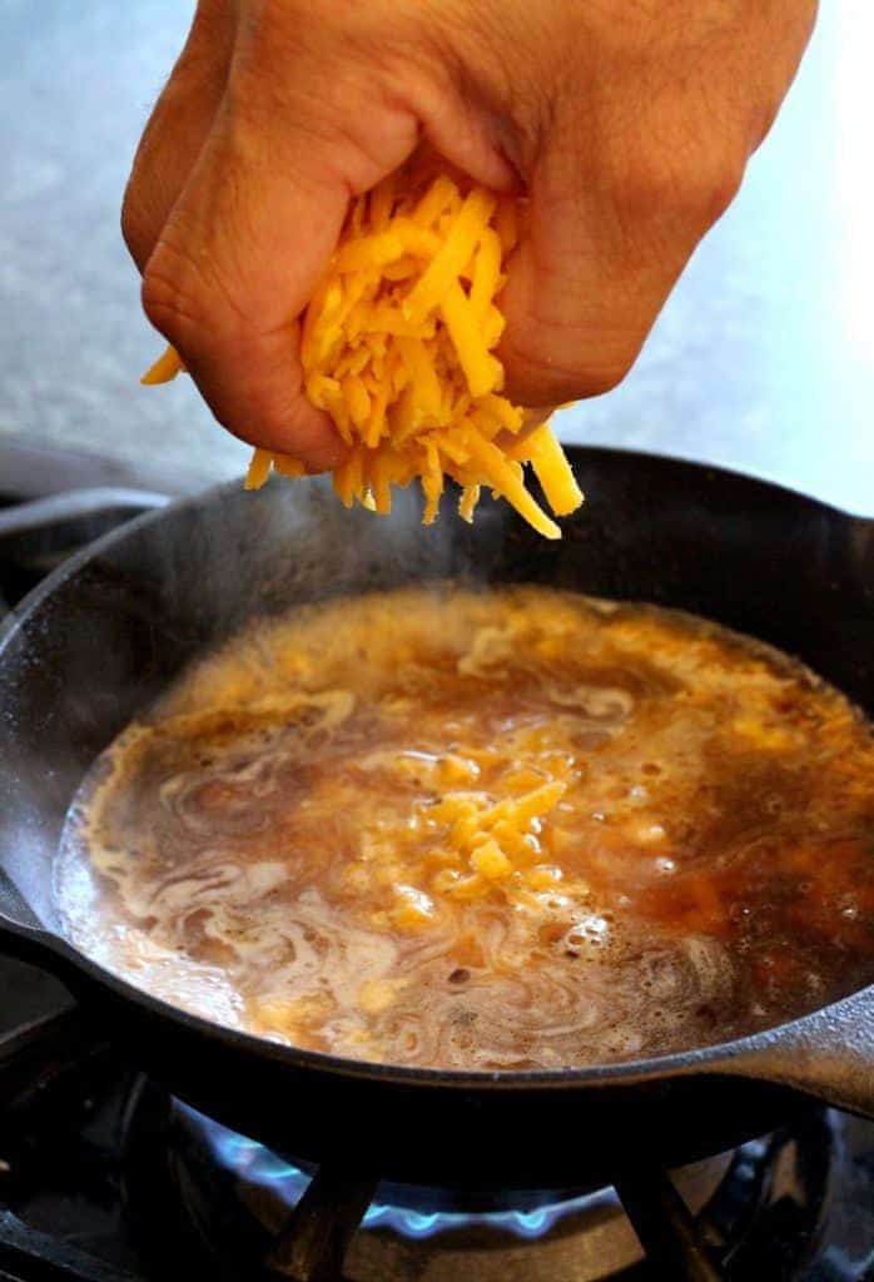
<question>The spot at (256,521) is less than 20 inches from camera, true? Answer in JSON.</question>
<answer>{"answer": false}</answer>
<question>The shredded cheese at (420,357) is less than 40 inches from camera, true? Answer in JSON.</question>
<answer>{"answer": true}</answer>
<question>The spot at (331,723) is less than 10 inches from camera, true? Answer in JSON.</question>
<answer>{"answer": false}</answer>
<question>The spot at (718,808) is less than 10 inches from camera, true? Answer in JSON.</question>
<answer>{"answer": false}</answer>
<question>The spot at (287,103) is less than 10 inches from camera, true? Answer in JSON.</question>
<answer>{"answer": false}</answer>
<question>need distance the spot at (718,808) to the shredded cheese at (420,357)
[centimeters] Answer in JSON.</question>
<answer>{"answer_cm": 20.3}</answer>
